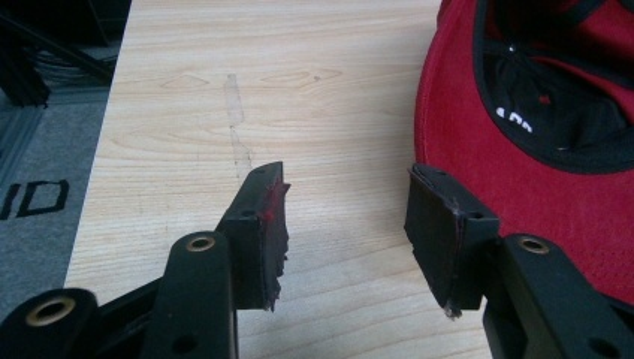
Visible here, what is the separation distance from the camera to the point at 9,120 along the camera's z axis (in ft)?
3.305

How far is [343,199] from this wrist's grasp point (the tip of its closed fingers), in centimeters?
6.1

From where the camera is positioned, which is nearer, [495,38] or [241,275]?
[241,275]

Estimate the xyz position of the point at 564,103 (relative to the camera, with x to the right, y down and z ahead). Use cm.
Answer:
(17.8, -5.5, 23.2)

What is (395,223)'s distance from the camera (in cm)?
16.7

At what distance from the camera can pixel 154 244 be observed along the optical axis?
0.150 meters

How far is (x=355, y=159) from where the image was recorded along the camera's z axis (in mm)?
194

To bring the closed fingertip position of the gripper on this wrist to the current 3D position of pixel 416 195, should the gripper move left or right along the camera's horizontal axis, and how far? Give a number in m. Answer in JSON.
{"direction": "right", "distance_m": 0.020}

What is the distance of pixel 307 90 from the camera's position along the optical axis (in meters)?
0.233

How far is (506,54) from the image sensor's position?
0.259 metres

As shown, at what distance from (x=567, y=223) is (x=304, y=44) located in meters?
0.223

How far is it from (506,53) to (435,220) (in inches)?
9.45

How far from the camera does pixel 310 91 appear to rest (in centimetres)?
23.2

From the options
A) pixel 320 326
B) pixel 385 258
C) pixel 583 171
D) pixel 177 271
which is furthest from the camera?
pixel 583 171

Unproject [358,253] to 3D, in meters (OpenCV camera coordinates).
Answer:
(0.020, 0.035, 0.155)

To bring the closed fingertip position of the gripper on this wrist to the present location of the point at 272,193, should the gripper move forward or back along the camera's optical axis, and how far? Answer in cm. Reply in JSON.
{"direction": "back", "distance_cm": 2.3}

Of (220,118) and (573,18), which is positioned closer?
(220,118)

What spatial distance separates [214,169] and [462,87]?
139 millimetres

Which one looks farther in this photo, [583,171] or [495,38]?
[495,38]

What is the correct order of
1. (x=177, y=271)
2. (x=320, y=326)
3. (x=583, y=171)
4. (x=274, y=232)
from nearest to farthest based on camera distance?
1. (x=177, y=271)
2. (x=274, y=232)
3. (x=320, y=326)
4. (x=583, y=171)

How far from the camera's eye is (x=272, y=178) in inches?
3.83

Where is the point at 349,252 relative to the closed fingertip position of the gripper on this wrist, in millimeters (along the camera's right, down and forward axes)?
(6, 27, 41)

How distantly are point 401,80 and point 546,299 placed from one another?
0.220 meters

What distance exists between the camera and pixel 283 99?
0.224 metres

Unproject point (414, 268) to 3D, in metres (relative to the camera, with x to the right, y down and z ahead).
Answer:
(0.046, 0.042, 0.152)

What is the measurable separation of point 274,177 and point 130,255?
0.092 meters

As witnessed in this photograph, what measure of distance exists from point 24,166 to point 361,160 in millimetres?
1110
